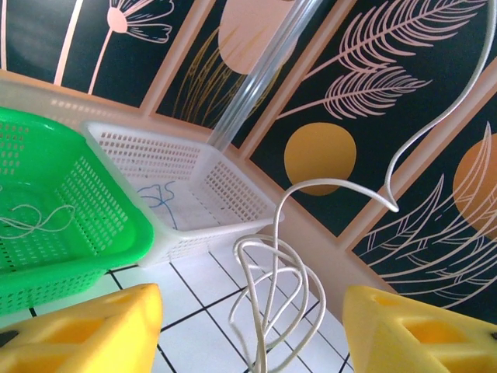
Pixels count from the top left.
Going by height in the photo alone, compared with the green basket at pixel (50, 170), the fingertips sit lower.
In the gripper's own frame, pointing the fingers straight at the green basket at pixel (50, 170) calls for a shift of 28 centimetres to the left and 9 centimetres down.
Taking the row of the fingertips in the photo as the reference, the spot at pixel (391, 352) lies below it.
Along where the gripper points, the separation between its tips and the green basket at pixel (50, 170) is 32 centimetres.
